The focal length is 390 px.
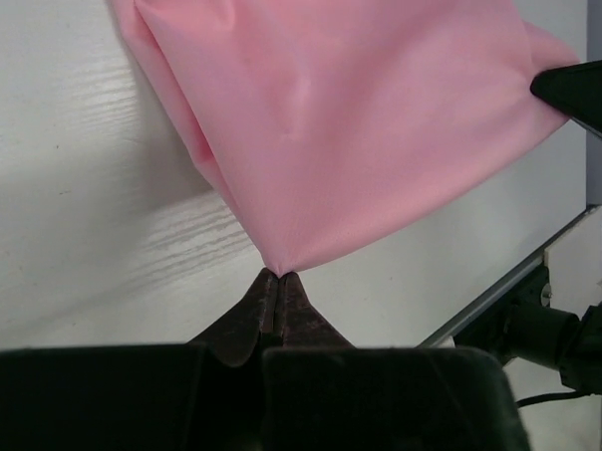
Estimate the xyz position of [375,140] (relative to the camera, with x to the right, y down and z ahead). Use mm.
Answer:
(34, -39, 181)

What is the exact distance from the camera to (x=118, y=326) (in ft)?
0.637

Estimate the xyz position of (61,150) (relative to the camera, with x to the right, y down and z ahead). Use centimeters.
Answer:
(-10.7, -3.3, 17.2)

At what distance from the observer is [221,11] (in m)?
0.193

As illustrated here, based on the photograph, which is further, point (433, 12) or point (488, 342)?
point (488, 342)

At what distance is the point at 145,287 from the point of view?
0.200m

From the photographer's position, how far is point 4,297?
165mm

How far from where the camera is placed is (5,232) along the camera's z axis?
163 mm

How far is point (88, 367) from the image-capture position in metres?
0.033

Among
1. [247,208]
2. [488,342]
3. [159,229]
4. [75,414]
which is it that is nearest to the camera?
[75,414]

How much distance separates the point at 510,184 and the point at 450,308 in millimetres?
154

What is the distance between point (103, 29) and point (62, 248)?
0.333 feet

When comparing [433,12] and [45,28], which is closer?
[45,28]

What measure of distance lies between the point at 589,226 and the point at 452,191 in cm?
50.7

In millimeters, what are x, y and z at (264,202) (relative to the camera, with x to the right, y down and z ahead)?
(-14, -9, 150)

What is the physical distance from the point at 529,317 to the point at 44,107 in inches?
17.75

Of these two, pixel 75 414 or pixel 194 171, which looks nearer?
pixel 75 414

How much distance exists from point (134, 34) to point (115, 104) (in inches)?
1.29

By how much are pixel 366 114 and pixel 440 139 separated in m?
0.040

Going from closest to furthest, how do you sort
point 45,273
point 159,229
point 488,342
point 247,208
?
1. point 247,208
2. point 45,273
3. point 159,229
4. point 488,342

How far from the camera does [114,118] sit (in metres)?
0.183

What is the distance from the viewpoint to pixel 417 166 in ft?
0.597

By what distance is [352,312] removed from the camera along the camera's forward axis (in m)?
0.295
